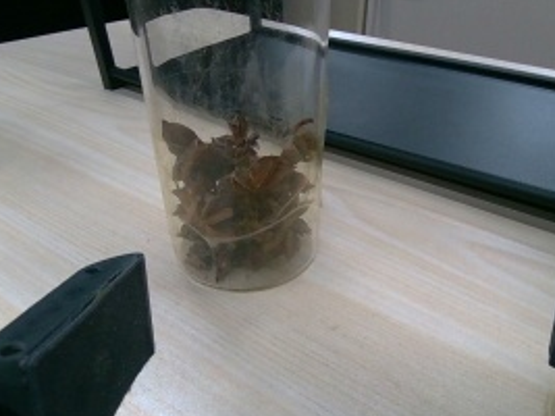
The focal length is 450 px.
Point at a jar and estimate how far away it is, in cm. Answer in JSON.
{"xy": [231, 46], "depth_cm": 13.4}
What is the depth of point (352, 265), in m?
0.200
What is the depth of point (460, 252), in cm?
20.8
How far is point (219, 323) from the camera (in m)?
0.171
